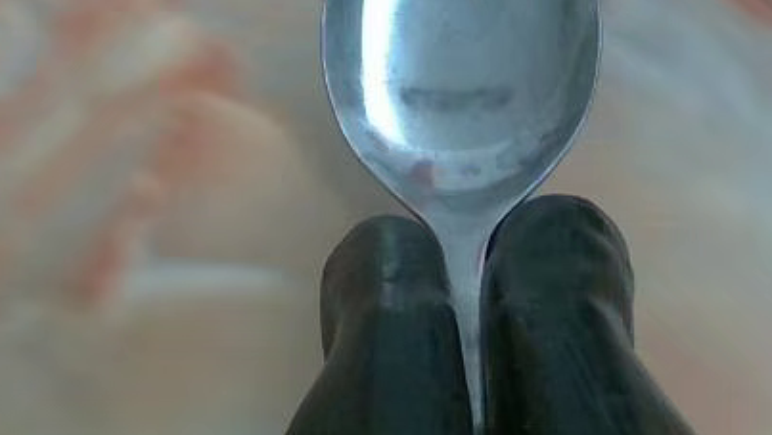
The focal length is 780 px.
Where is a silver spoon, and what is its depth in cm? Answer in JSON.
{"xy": [460, 18], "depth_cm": 11.9}
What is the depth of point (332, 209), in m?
0.15
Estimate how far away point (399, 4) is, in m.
0.12
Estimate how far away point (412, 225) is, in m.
0.10
